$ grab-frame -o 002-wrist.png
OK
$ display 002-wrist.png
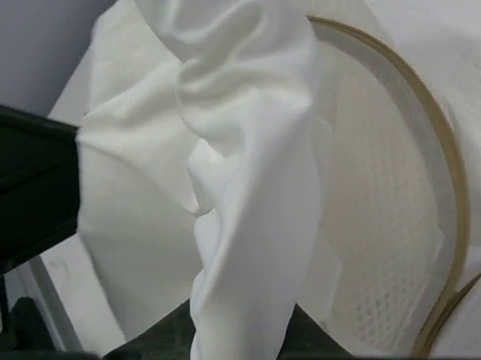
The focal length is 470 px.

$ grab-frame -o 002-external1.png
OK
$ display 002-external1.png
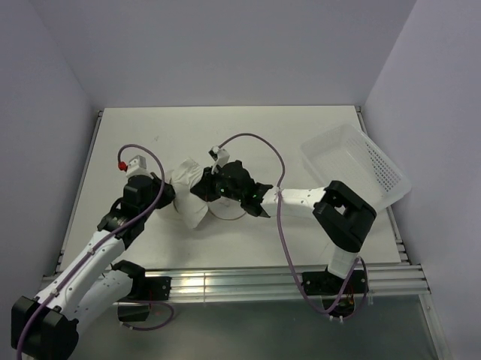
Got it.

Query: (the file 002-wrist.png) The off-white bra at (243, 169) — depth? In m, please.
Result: 0.089
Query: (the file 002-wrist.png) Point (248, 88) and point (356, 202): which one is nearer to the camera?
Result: point (248, 88)
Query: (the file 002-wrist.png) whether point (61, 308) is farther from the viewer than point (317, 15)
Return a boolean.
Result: true
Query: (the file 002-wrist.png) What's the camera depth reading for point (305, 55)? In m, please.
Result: 0.103
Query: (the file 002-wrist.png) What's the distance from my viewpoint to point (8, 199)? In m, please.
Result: 0.153
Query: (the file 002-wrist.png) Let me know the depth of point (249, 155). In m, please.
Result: 0.090
